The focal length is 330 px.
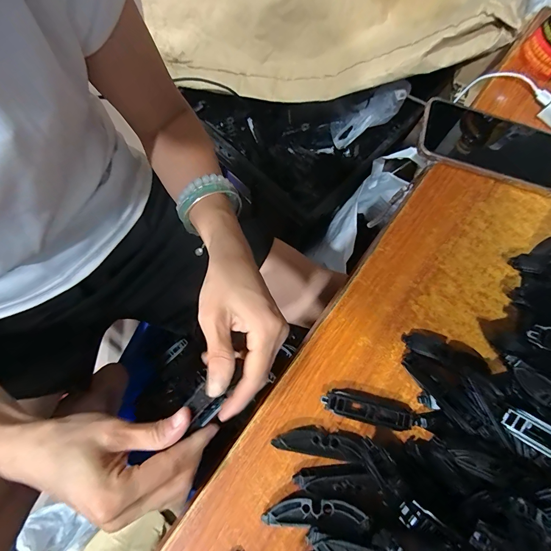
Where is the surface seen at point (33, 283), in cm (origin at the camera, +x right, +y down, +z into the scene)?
(-22.7, 0.7, 30.5)

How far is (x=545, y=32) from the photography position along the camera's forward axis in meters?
0.392

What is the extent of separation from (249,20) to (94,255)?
2.006ft

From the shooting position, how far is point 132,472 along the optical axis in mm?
204

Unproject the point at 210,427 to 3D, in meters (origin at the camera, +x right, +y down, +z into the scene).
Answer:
(-0.049, 0.114, 0.245)

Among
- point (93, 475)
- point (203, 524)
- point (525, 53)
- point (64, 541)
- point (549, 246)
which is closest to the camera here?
point (93, 475)

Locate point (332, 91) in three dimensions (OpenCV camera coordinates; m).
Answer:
(0.117, -0.373, 0.660)

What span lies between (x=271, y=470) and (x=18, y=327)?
0.269 metres

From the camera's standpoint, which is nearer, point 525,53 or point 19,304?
point 19,304

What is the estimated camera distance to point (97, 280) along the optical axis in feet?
1.186

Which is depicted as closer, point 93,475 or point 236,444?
point 93,475

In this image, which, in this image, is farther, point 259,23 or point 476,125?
point 259,23

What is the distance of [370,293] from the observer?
320 mm

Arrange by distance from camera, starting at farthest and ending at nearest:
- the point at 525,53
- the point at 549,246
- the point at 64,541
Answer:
the point at 64,541 > the point at 525,53 > the point at 549,246

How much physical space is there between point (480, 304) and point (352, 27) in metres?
0.598

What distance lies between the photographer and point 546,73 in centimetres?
40.5

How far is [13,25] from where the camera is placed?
0.168 meters

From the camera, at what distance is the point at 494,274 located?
340 mm

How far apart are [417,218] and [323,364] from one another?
18.4 centimetres

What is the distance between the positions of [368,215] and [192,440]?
73.8 cm

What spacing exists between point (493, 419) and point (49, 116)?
14.94 inches

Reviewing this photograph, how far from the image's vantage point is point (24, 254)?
0.262 meters

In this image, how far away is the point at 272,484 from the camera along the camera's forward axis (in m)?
0.267
